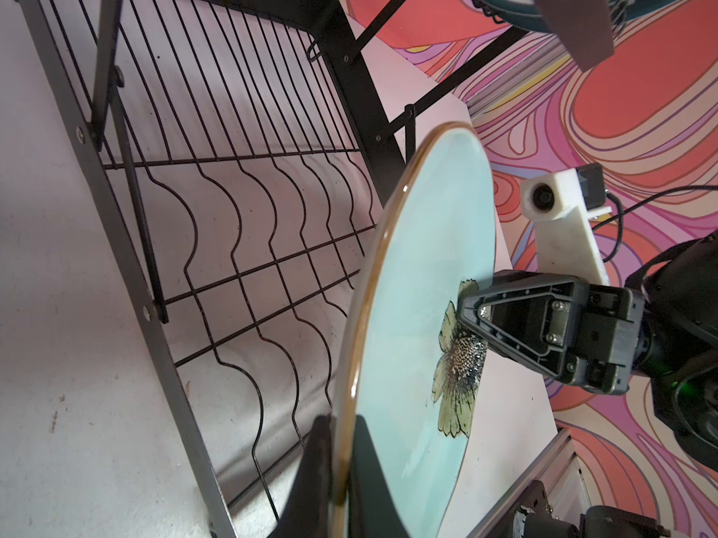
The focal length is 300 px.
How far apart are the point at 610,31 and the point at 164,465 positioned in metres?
0.338

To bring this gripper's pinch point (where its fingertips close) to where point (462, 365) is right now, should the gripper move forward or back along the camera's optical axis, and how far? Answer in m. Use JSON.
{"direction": "forward", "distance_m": 0.115}

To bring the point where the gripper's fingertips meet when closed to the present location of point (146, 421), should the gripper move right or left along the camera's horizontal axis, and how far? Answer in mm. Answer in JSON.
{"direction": "left", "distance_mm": 127}

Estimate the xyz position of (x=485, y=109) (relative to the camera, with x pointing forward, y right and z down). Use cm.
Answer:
(79.2, 31.9, -38.3)

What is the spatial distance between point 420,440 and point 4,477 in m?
0.212

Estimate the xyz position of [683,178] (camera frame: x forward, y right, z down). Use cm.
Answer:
(55.5, 55.0, -14.5)

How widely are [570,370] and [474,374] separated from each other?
0.196 ft

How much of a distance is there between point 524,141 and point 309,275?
0.687 metres

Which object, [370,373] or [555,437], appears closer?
[370,373]

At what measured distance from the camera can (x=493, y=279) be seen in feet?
0.763

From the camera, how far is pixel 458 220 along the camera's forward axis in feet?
0.557

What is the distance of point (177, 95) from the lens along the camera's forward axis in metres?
0.232

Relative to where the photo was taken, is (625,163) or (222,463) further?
(625,163)

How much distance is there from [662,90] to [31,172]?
877 mm

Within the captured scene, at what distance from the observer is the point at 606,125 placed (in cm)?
62.9

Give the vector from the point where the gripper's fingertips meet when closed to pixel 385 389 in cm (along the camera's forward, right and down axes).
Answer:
(3.4, 1.9, -0.2)

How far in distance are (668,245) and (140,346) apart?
2.566 ft

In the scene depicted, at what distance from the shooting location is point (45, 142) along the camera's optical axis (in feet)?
0.583

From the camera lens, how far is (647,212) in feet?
1.920

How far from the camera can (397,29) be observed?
22.40 inches

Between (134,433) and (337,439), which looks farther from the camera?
(134,433)

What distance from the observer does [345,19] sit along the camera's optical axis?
336mm

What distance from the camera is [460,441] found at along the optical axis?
0.207 meters

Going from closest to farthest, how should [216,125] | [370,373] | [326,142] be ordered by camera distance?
[370,373], [216,125], [326,142]

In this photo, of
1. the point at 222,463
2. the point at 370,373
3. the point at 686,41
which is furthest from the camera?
the point at 686,41

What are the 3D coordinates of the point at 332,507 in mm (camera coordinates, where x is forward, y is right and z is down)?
(70, -6, 52)

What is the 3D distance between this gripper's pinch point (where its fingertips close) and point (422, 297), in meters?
0.080
